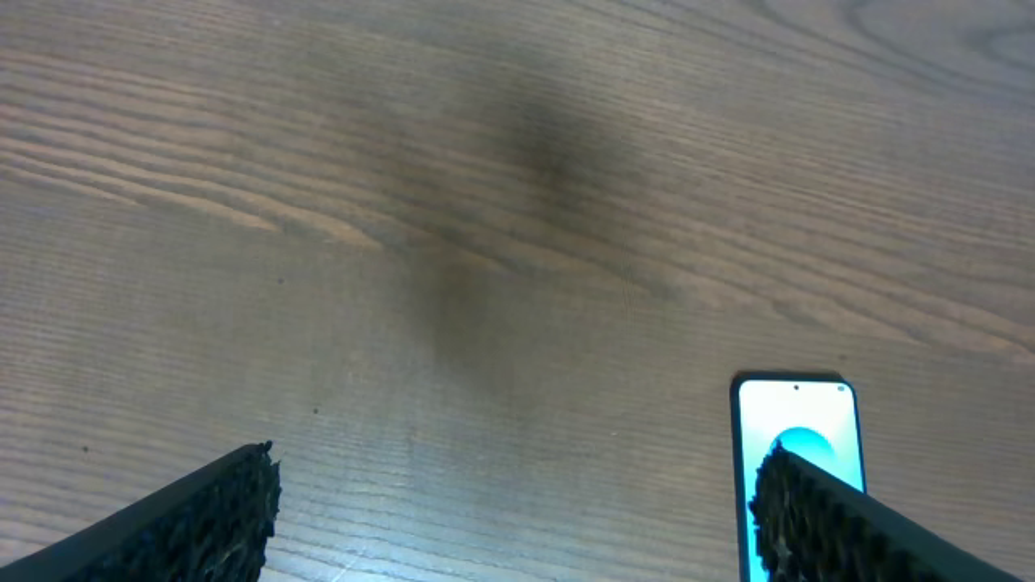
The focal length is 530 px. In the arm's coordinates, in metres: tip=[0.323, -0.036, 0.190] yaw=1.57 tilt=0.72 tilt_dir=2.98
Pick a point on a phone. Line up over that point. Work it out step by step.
Phone: pixel (796, 409)
Spot straight below the gripper: (466, 445)
Offset right in the picture ≈ 0.190 m
Offset up in the picture ≈ 0.021 m
Picture right, in the arm's axes = (cos(yaw), sin(yaw)) = (cos(1.57), sin(1.57)) = (0.001, 1.000)
Picture up, in the arm's axes = (-sin(yaw), cos(yaw)) = (-1.000, 0.001)
Move = offset right * picture right + offset up * picture up = 0.190 * (0.001, 1.000) + 0.021 * (-1.000, 0.001) = (-0.021, 0.190) m
New position = tip + move = (0.323, -0.036) + (-0.021, 0.190) = (0.302, 0.154) m
Distance to move = sqrt((-0.021)^2 + 0.190^2) = 0.191 m
Lined up to begin with (within 0.02 m)? 0.191 >= 0.02, so no
